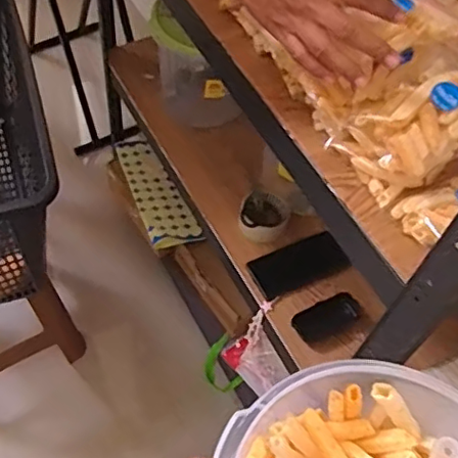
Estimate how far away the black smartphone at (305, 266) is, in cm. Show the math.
Edge pixels: (256, 283), (340, 247)
Actual span across the view ~ 15.7 cm
Apparent span = sqrt((340 - 256)**2 + (283 - 247)**2) = 91 px
Focal length ~ 580 px
Distance = focal length * actual span / apparent span = 580 * 15.7 / 91 = 100.1 cm
